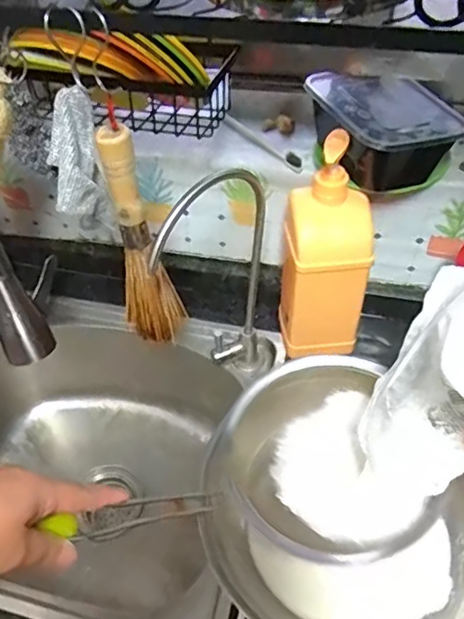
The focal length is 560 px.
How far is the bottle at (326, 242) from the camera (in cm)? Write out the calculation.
Opposite edges: (335, 128), (323, 353)
Actual size across the line of sight ≈ 25.7 cm
Apparent size = √((335 - 323)² + (353 - 128)²) = 225 px
Distance = focal length · actual size / apparent size = 560 · 25.7 / 225 = 64.0 cm
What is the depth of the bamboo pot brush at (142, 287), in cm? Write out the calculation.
Opposite edges: (98, 128), (164, 341)
Actual size across the line of sight ≈ 21.9 cm
Apparent size = √((164 - 98)² + (341 - 128)²) = 223 px
Distance = focal length · actual size / apparent size = 560 · 21.9 / 223 = 55.0 cm
